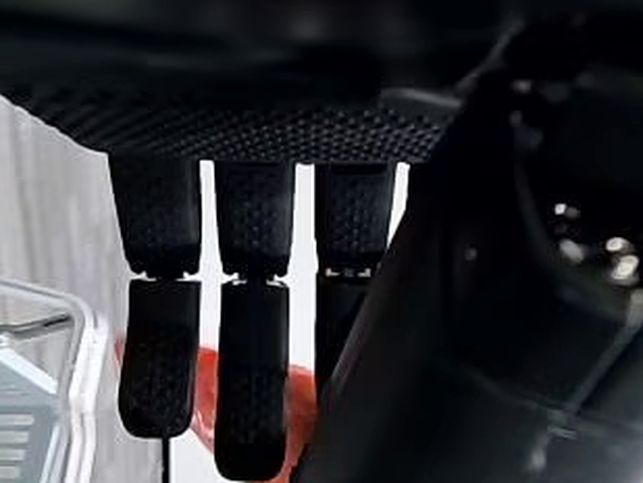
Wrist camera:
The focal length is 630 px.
Looking through the camera, the point at (250,323) is about 14.7 centimeters away.
The point at (159,329) has a depth from the camera of 13.8 centimeters.
The point at (132,123) and the point at (182,280) are 6.4 centimeters apart.
The point at (215,75) lies at roughly 6.0 centimeters from the camera.
The point at (132,123) lies at roughly 8.4 centimeters from the camera.
Depth-wise, of the point at (15,92) and the point at (171,271), the nearer is the point at (15,92).
